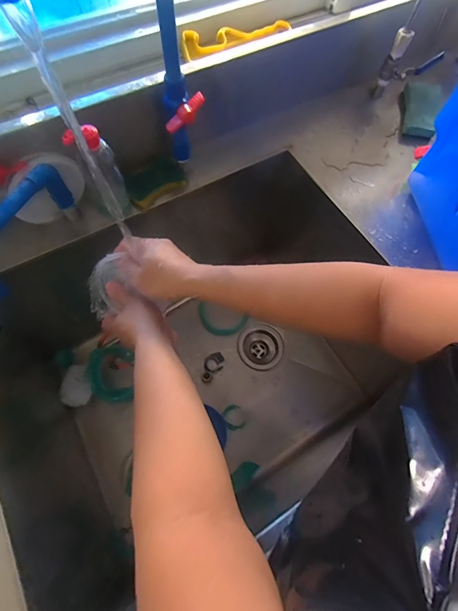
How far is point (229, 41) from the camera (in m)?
0.573
